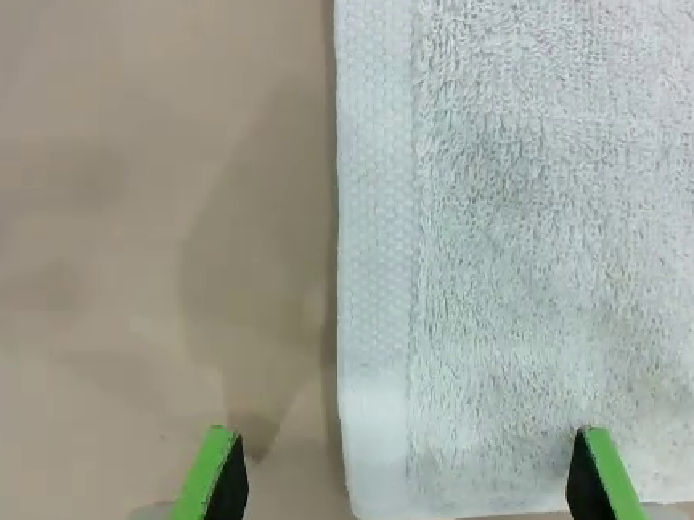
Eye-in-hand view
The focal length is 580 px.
Tell me the distance from the viewpoint to the spot at (42, 294). [centimeters]
=> 13.8 cm
Need depth of the spot at (677, 174) from the camera. [centimeters]
=> 11.4 cm
Please tell me the depth of the spot at (146, 21) as seen from the camera. [centimeters]
=> 11.5 cm
Depth to the spot at (156, 432), please. [centimeters]
=> 14.7 cm
is the spot at (10, 312) more distant from the lens than the spot at (37, 65)
=> yes
How distant is the spot at (677, 174) from the spot at (156, 432)? [centimeters]
=> 14.5 cm
